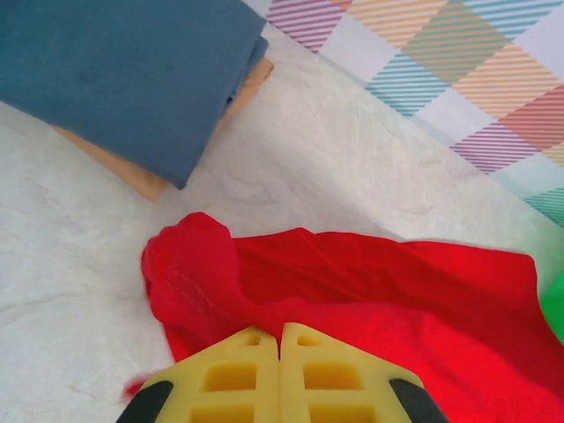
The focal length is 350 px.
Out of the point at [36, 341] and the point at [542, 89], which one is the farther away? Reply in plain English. The point at [542, 89] is the more distant one.
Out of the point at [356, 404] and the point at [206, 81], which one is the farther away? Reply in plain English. The point at [206, 81] is the more distant one.
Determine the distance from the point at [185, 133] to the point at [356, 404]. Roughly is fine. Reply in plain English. Estimated: 28 cm.
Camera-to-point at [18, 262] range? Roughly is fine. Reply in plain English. It's about 30 cm away.
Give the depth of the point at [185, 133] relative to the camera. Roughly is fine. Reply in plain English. About 31 cm from the camera.
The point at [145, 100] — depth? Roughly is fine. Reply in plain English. The depth is 30 cm.
